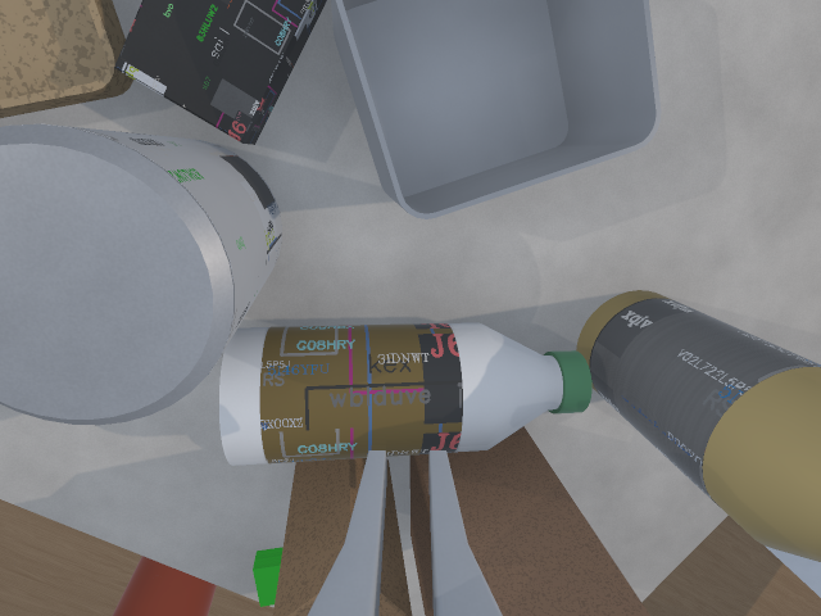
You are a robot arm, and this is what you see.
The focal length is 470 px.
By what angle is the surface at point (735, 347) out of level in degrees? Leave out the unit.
90
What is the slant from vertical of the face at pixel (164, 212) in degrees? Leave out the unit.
89
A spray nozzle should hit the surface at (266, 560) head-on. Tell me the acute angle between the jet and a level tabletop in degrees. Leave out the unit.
1
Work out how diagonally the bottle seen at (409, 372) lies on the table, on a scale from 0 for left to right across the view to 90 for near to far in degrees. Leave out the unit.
2
